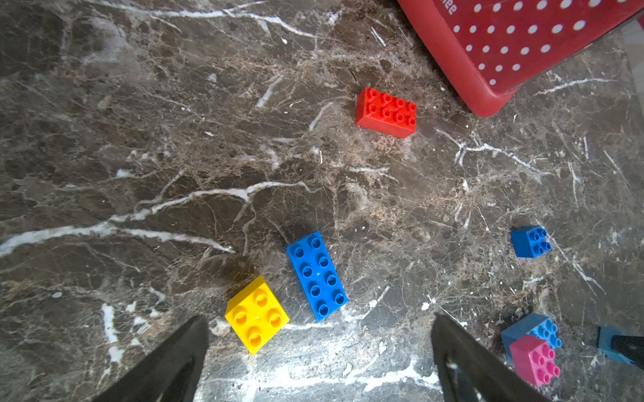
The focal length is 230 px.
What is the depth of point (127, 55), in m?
0.18
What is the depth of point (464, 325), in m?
0.25
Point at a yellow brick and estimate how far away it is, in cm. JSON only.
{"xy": [256, 314], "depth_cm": 15.3}
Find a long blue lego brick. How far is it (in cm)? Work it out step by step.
Location: (537, 325)
Opposite edges: (502, 343), (557, 326)
Span in pixels = √((557 − 502)² + (343 − 326)²) = 58 px
Physical span ≈ 7.1 cm
Distance from the camera = focal length × physical span / span in pixels = 230 × 7.1 / 58 = 28.2 cm
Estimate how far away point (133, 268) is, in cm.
16.7
